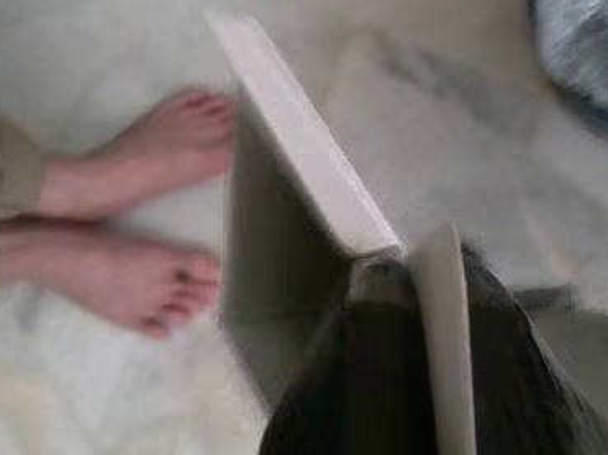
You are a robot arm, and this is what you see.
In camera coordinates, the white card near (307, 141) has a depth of 11.7 centimeters.
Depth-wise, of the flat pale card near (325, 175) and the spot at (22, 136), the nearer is the flat pale card near (325, 175).
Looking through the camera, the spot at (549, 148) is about 62.5 centimeters away.
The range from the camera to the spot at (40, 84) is 74.1 centimeters.
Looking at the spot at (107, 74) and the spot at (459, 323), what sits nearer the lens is the spot at (459, 323).
